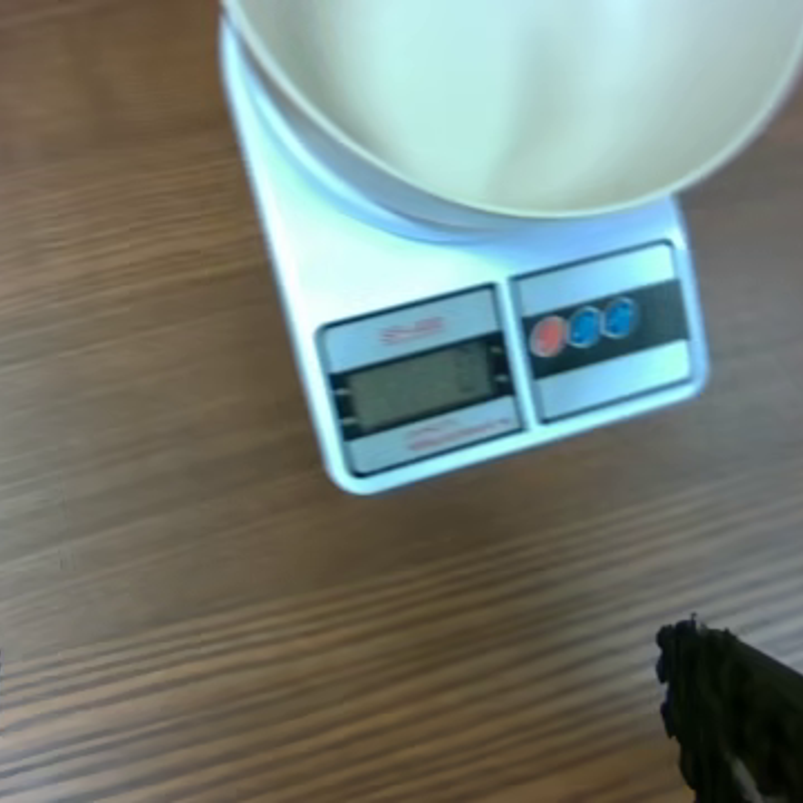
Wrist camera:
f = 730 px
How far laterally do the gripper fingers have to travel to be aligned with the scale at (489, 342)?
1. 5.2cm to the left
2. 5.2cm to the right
2
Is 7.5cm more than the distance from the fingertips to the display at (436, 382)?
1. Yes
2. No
2
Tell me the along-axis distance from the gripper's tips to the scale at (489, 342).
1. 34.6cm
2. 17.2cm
2
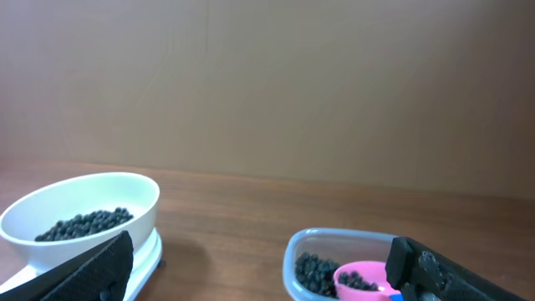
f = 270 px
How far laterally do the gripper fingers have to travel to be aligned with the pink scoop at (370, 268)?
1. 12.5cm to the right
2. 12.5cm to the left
1
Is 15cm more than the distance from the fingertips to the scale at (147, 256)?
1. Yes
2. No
2
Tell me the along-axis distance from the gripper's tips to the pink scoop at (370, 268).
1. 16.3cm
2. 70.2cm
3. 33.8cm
1
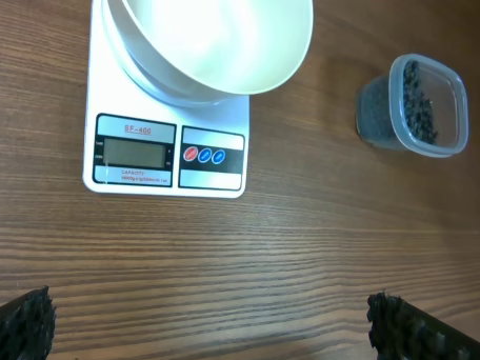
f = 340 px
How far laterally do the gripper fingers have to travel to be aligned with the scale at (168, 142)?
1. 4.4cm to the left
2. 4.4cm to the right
1
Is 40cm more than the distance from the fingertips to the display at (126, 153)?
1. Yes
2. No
1
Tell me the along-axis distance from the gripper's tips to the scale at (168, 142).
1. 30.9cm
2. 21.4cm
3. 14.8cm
2
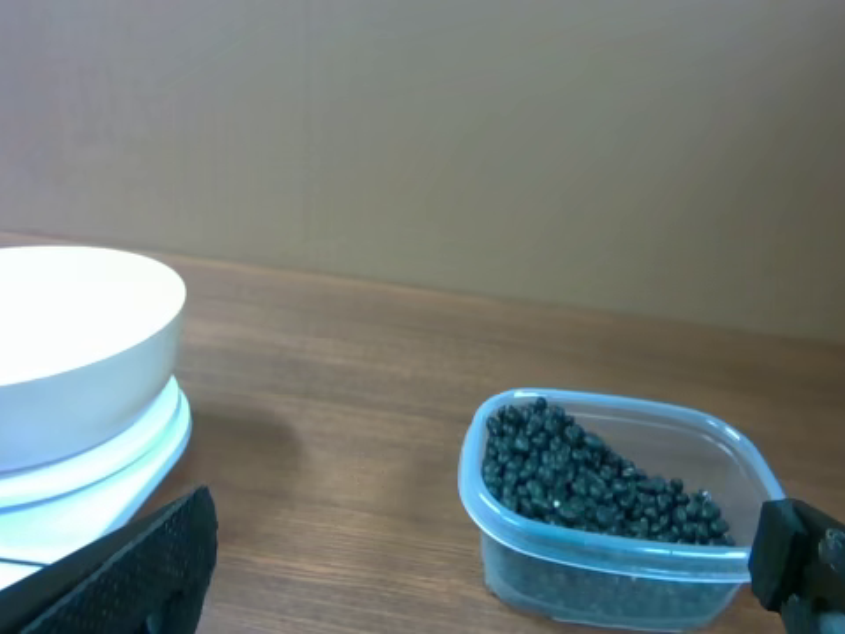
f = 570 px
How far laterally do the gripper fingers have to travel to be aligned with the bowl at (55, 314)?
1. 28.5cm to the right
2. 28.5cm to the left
2
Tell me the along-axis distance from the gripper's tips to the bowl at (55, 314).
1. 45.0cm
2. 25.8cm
2
